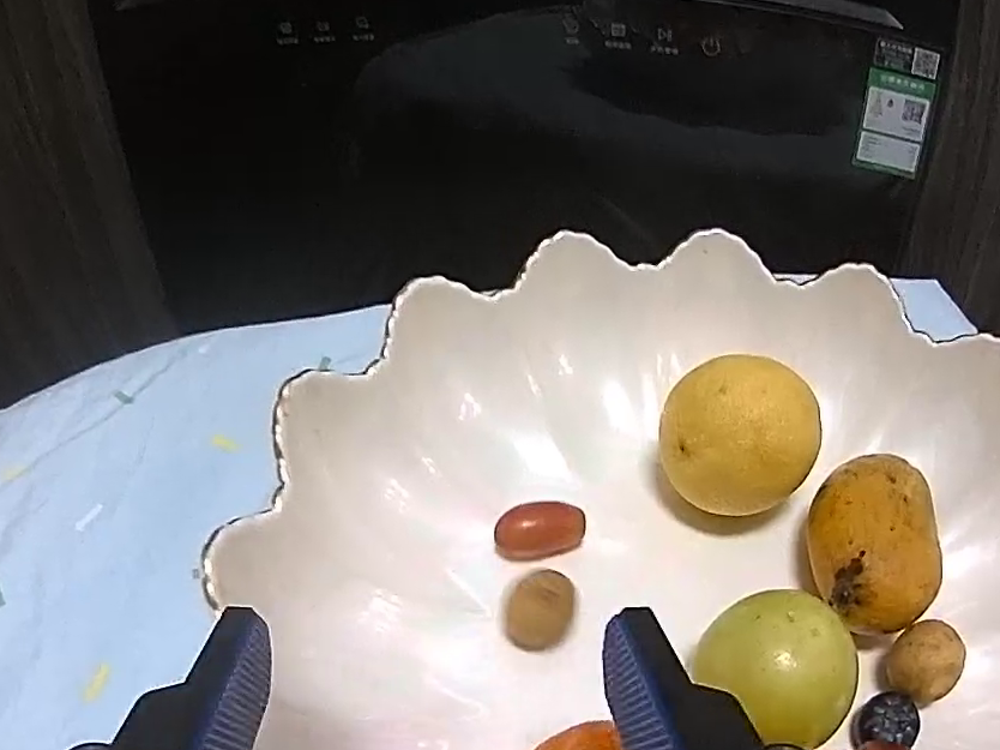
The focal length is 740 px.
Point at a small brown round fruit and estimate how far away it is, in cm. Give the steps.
Pixel: (541, 606)
Opposite edges: (540, 570), (540, 649)
Size in pixels = 649 - 570 = 79 px
Physical size ≈ 2.4 cm
Depth = focal length * physical size / size in pixels = 740 * 2.4 / 79 = 22.5 cm
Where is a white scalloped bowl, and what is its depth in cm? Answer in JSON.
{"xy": [401, 720], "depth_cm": 19.2}
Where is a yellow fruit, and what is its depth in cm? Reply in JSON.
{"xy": [741, 433], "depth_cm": 21.4}
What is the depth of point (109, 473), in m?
0.287
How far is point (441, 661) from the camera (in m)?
0.213
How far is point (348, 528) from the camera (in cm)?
21.5
